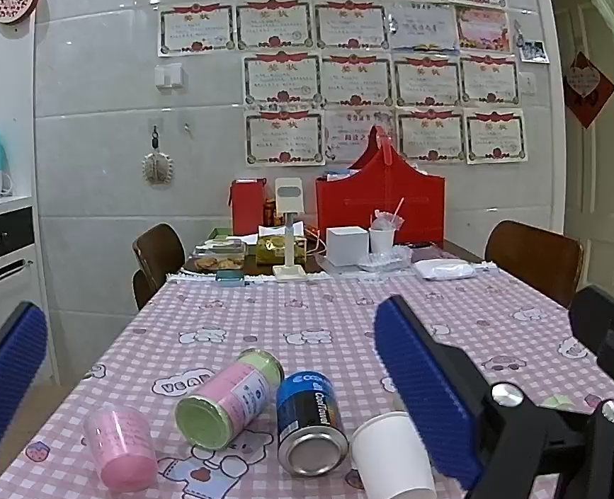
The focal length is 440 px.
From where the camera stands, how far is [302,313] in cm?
82.6

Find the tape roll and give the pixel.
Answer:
[559, 401]

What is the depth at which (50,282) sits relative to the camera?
152.2 centimetres

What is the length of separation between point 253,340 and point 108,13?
1338 millimetres

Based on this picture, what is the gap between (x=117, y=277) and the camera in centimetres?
153.6

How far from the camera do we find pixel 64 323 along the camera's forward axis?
156.1cm

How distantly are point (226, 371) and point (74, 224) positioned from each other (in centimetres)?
129.9

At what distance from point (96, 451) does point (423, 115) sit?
4.811 ft

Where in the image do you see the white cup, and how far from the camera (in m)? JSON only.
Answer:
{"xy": [393, 465], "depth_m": 0.332}

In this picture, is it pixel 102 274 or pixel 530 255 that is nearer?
pixel 530 255

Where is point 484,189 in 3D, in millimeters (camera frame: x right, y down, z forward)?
(691, -203, 1574)

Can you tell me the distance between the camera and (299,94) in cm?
144.6

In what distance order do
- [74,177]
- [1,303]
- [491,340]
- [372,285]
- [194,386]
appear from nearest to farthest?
[194,386] → [491,340] → [372,285] → [1,303] → [74,177]

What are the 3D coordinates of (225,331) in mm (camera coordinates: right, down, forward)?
(-134, 141, 728)

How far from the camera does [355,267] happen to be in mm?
1122

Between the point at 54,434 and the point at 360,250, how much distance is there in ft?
2.884

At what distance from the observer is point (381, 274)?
1.049 m

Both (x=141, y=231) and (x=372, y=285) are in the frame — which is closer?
(x=372, y=285)

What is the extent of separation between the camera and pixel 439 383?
8.9 cm
